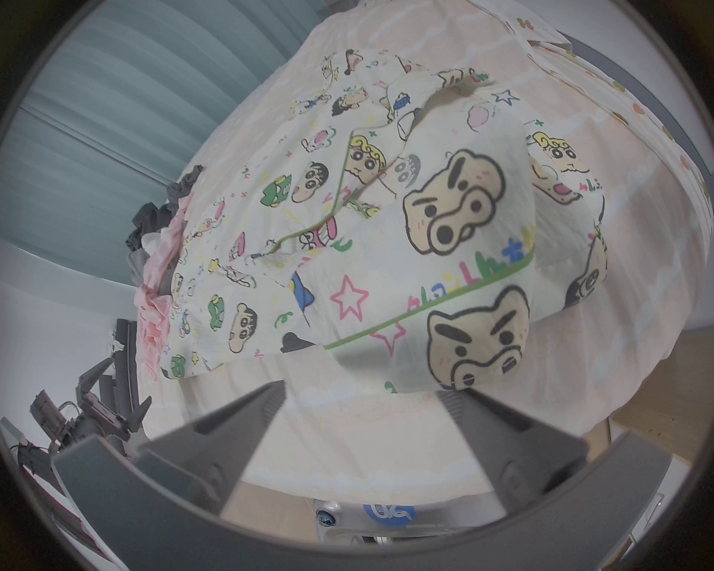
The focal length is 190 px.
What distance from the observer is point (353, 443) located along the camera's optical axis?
11.7cm

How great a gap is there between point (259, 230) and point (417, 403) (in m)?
0.227

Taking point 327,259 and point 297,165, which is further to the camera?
point 297,165

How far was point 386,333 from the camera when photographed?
102mm

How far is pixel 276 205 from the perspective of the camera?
8.12 inches

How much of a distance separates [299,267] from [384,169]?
0.374 ft

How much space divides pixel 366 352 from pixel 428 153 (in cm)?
15.6

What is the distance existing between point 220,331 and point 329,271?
17.4 cm

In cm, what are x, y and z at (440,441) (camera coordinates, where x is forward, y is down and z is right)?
(9.3, 9.7, 5.2)

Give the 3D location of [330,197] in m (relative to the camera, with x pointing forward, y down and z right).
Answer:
(0.166, -0.081, -0.024)

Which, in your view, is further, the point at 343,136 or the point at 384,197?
the point at 343,136

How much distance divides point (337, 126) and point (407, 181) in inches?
5.20

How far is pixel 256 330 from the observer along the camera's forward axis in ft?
0.557

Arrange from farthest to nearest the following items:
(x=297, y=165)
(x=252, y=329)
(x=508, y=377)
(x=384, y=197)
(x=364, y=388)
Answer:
1. (x=297, y=165)
2. (x=252, y=329)
3. (x=384, y=197)
4. (x=364, y=388)
5. (x=508, y=377)

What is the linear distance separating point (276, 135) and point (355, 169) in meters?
0.191

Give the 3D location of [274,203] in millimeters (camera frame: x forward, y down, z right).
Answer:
(210, -99, -99)

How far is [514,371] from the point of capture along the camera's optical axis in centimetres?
8.4

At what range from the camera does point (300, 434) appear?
0.135m

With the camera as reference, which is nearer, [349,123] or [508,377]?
[508,377]

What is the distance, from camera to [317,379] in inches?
5.43

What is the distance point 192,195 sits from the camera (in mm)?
467

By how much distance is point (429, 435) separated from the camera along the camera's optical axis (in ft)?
0.318

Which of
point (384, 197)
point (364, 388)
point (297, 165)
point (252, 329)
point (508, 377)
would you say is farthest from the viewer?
point (297, 165)
